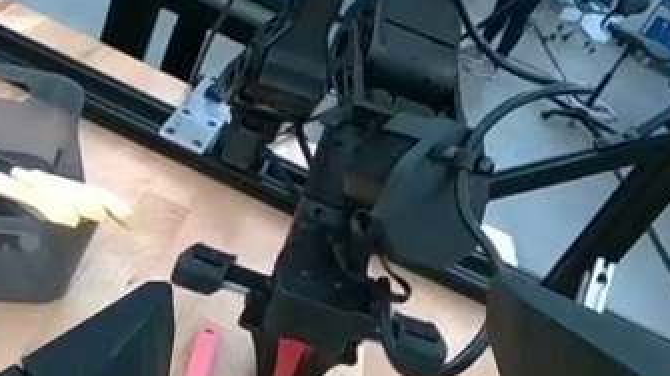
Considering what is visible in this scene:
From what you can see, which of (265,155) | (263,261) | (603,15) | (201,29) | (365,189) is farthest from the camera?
(603,15)

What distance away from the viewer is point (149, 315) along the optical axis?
87mm

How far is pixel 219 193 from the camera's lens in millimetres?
633

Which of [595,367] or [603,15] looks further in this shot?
[603,15]

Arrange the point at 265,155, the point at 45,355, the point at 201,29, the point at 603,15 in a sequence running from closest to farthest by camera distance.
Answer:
the point at 45,355 < the point at 265,155 < the point at 201,29 < the point at 603,15

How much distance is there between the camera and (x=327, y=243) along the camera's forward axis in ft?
1.31

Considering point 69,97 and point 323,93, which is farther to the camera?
point 323,93

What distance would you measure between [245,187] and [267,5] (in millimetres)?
411

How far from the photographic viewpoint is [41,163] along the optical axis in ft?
1.74

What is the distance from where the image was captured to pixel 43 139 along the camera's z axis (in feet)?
1.75

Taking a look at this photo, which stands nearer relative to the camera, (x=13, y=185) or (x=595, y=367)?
(x=595, y=367)

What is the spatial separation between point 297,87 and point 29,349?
33.2cm

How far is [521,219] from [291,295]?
2.74 m

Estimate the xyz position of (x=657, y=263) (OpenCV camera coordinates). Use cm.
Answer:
(156.0, 36.7, 333.5)

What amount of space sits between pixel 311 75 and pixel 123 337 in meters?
0.54

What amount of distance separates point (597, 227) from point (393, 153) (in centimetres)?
37.0

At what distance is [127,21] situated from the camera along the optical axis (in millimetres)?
959

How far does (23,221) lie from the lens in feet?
1.23

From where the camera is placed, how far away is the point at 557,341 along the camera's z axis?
0.09 m

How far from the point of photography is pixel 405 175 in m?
0.33

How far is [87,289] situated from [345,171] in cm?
21.7

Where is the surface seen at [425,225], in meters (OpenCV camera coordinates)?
(0.044, 0.019, 0.336)

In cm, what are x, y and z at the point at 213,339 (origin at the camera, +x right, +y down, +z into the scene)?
(-9.0, 11.0, 46.6)
